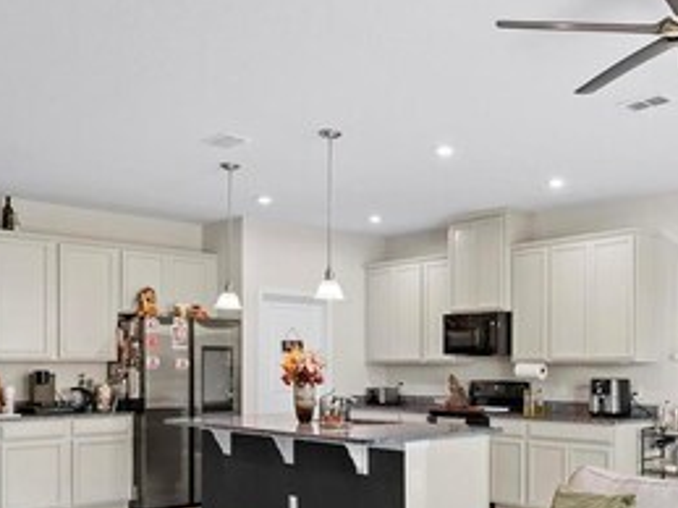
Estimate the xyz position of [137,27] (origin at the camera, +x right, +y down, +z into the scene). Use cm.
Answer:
(-79, -93, 371)

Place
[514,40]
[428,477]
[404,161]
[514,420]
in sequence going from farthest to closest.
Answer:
[514,420]
[404,161]
[428,477]
[514,40]

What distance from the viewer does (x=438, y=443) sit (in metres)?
4.75

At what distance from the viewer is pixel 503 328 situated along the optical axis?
7.18 meters

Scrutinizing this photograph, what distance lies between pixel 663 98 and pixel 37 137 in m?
3.83

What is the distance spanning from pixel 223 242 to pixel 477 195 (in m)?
2.84

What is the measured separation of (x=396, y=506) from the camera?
15.1ft

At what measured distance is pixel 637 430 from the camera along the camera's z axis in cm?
598

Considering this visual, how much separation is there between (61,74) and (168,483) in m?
4.29

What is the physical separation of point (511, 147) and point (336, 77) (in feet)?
5.20

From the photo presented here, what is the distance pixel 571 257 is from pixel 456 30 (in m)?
3.65

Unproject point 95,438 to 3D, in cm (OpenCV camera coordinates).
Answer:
(-205, 165, 745)

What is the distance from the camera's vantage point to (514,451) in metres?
6.71

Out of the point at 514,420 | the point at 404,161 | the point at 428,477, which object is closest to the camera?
the point at 428,477

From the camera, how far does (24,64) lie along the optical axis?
167 inches

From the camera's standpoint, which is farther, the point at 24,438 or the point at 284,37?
the point at 24,438

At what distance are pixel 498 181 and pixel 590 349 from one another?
1.60 meters

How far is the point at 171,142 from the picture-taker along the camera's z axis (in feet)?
18.2

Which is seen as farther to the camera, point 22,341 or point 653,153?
point 22,341

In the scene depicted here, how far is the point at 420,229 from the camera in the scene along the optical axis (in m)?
8.51

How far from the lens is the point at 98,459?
744 centimetres

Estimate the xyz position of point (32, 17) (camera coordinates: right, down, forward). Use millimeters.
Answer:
(-1175, -931, 3676)

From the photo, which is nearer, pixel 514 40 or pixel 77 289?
pixel 514 40
